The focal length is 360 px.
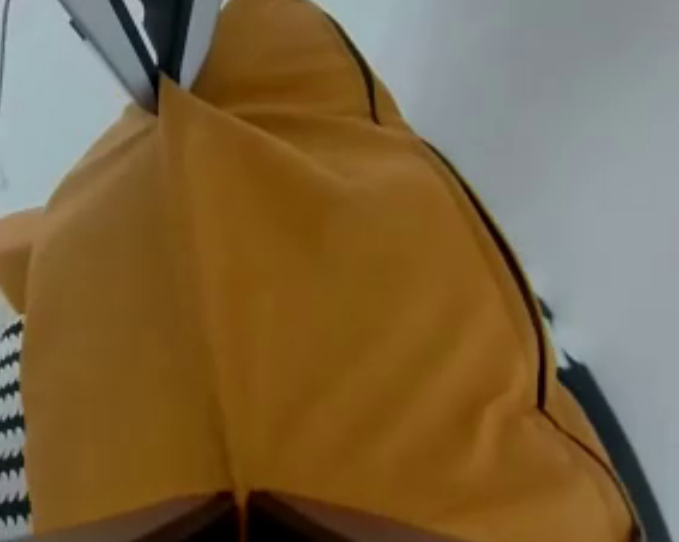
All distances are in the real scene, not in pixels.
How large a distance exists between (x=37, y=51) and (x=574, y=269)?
1.187m

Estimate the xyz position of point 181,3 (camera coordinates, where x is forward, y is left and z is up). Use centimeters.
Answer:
(16.3, 7.5, 14.7)

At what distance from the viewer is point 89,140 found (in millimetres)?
891

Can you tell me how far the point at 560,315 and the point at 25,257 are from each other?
642mm

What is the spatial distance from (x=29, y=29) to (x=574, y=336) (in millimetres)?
1226

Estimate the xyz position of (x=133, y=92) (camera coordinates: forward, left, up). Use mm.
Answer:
(166, 104, 100)

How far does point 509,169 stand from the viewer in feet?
1.165

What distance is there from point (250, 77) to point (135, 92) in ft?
0.207

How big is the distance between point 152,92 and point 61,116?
0.995 meters

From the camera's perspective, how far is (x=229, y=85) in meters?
0.186

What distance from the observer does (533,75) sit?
1.017 feet

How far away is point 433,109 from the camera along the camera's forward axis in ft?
1.466

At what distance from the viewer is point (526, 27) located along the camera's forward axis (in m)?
0.302

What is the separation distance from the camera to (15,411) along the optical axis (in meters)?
0.360

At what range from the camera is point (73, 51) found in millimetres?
729

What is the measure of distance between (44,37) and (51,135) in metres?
0.287

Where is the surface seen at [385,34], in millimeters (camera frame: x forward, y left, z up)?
(505, -78, 343)

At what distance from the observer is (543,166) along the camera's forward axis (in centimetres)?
32.0
